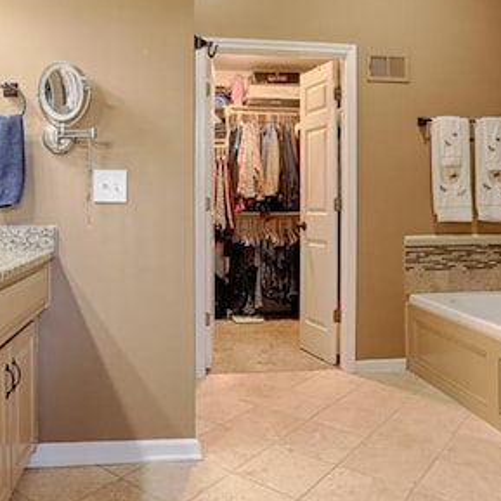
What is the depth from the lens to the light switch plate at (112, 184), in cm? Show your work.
Opposite edges: (91, 186), (127, 186)
Physical size across the line of sight ≈ 15.5 cm
Apparent size = 127 − 91 = 36 px
Focal length ≈ 480 px
Distance = focal length × physical size / apparent size = 480 × 15.5 / 36 = 206.7 cm
